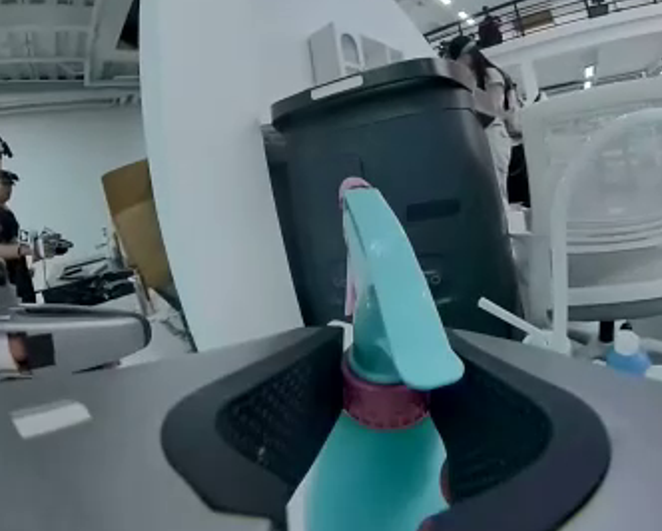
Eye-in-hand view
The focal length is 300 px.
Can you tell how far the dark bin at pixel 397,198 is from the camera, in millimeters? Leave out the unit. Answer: 639
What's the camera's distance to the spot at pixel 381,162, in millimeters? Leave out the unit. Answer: 628
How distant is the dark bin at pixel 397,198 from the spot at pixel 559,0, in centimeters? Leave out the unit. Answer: 632.4
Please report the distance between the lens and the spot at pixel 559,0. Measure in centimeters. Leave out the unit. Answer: 297.3
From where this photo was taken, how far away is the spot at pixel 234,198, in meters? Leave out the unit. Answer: 0.706
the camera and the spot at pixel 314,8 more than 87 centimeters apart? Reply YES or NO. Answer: YES
